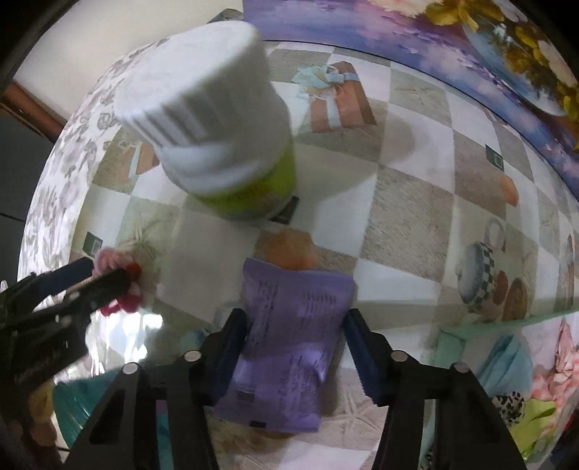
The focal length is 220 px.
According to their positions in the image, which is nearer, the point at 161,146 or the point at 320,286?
the point at 161,146

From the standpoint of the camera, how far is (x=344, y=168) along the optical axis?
13.6 centimetres

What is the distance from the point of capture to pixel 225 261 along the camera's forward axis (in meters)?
0.134

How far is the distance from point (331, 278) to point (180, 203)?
0.380 ft

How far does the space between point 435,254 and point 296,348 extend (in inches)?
4.10

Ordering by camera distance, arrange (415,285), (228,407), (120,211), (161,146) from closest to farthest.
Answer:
(161,146) → (228,407) → (415,285) → (120,211)

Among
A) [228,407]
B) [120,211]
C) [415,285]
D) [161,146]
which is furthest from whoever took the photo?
[120,211]

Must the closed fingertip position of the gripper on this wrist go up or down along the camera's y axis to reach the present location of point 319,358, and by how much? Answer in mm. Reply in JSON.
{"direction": "down", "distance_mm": 19}

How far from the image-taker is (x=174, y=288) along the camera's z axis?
0.135 m

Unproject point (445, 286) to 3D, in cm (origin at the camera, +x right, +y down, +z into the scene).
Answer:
(10.0, 2.1, 12.1)

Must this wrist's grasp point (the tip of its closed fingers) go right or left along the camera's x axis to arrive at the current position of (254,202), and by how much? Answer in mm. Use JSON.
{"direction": "left", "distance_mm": 19}

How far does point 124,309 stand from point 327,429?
0.169 metres

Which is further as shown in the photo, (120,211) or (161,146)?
(120,211)

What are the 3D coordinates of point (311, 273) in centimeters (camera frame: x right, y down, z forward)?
(1.0, 1.0, 12.2)

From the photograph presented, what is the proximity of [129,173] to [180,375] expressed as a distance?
17.9 cm

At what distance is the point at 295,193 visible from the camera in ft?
0.448

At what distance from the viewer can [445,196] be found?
127 mm

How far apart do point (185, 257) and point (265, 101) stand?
11.4 cm

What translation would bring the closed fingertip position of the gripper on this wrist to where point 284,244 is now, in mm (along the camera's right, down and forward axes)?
(-6, -43, 4)

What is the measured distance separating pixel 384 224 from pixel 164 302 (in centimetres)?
15.6

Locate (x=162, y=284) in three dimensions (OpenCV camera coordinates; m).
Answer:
(-0.092, 0.021, 0.136)

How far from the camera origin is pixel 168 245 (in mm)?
139

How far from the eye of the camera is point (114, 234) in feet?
0.471

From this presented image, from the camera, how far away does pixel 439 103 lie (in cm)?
13.7

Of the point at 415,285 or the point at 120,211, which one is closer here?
the point at 415,285

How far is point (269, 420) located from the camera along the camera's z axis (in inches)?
3.63

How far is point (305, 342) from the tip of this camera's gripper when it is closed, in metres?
0.022
